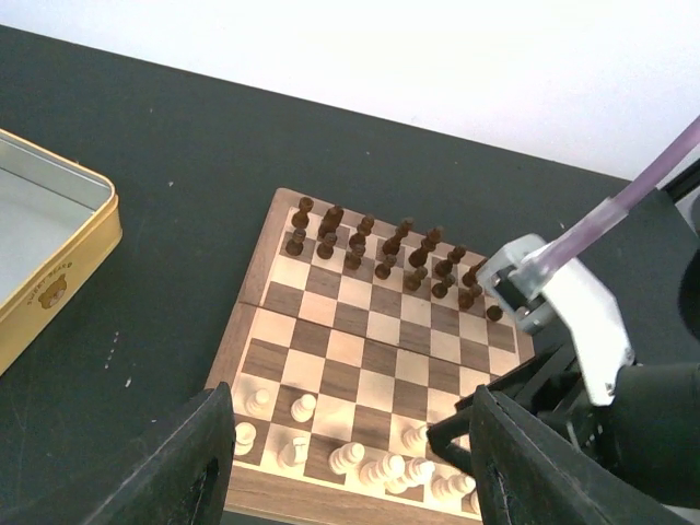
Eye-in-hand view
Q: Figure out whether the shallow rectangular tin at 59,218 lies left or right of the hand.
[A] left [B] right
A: [A]
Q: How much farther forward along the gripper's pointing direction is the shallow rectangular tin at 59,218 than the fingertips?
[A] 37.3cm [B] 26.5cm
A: [B]
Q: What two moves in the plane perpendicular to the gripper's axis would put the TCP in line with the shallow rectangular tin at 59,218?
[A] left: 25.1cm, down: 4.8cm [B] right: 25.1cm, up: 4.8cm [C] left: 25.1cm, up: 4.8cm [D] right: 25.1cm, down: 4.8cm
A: [A]
